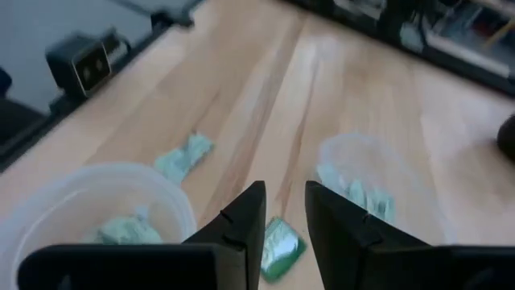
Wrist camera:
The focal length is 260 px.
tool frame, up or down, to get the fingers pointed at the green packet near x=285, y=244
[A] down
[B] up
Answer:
[A]
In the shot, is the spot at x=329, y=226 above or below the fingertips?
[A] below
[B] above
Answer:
[A]
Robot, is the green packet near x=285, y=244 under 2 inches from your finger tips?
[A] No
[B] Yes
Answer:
[A]
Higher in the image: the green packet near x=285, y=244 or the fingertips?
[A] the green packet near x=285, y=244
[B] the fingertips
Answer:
[B]
